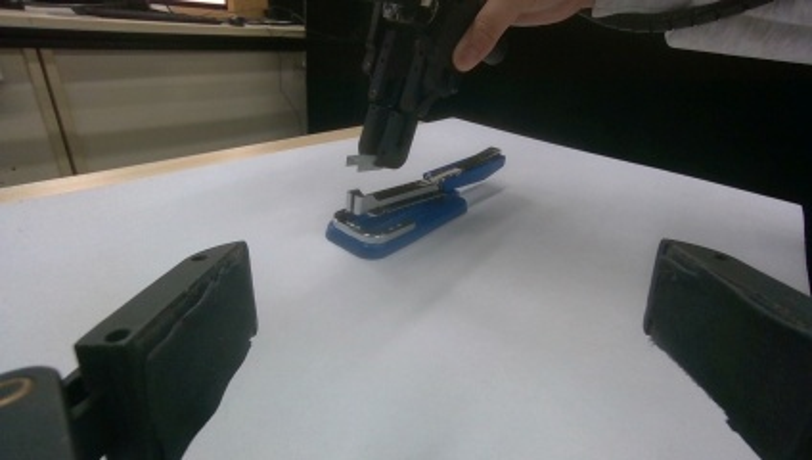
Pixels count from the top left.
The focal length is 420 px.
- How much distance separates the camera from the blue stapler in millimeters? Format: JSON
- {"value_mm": 313}
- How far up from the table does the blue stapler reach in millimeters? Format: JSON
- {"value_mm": 34}
